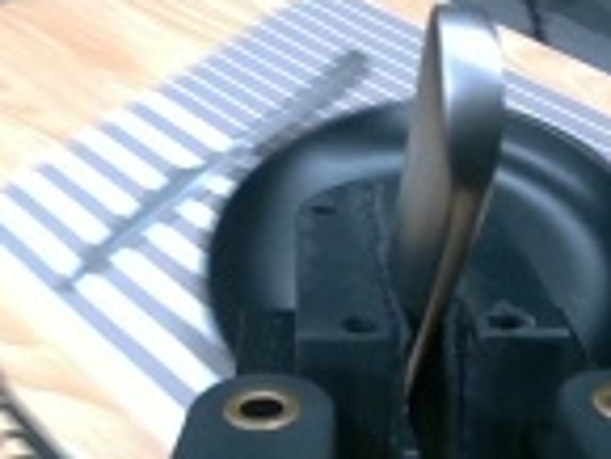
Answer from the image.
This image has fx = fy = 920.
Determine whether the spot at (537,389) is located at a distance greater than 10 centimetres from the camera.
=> No.
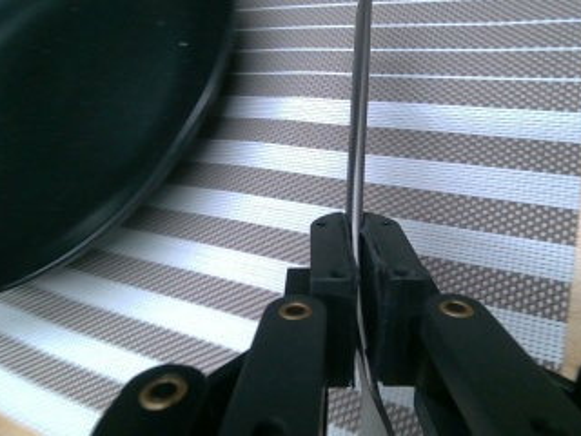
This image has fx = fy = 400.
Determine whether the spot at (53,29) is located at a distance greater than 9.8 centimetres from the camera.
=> Yes.
